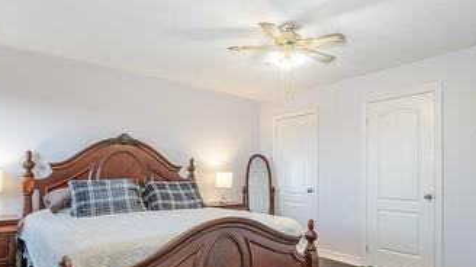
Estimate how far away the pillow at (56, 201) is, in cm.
320.2
